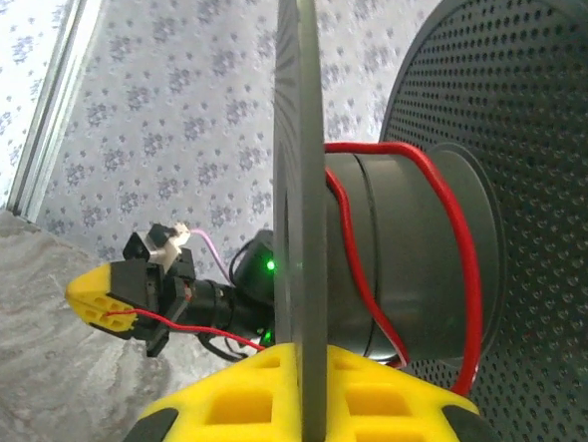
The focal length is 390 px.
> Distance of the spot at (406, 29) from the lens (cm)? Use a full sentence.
From the viewpoint of this photo, the spot at (406, 29) is 63.4 cm away.
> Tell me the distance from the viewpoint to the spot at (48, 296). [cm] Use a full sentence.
From the lens, the spot at (48, 296) is about 59.9 cm away.
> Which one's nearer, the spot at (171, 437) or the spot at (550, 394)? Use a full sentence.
Comparing the spot at (171, 437) with the spot at (550, 394), the nearer to the camera is the spot at (171, 437).
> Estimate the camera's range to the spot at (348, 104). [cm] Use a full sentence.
As far as I can tell, the spot at (348, 104) is 67.6 cm from the camera.
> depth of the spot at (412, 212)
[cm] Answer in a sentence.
The distance between the camera and the spot at (412, 212) comes out to 12.0 cm.
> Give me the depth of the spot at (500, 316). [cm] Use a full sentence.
The z-distance from the camera to the spot at (500, 316) is 11.6 cm.
